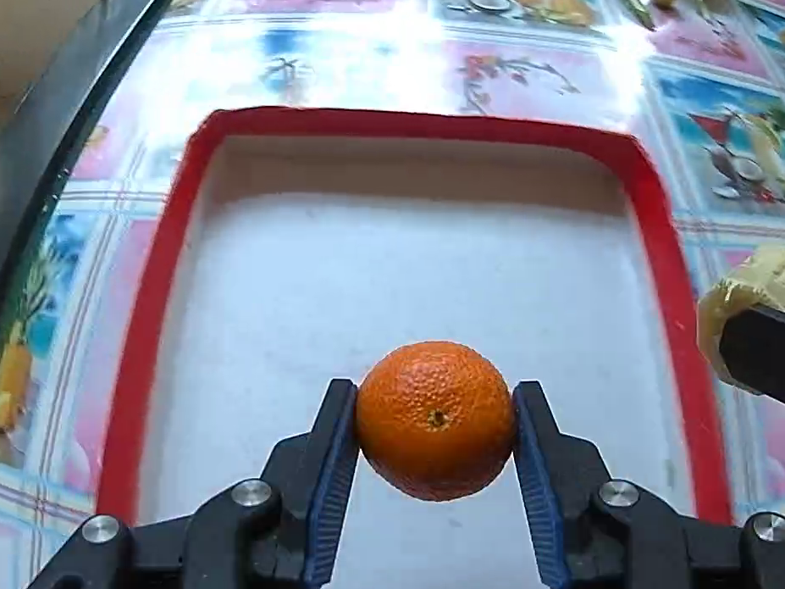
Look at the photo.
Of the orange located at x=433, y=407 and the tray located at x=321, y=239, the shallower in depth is the orange.
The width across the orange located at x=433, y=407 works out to 3cm.
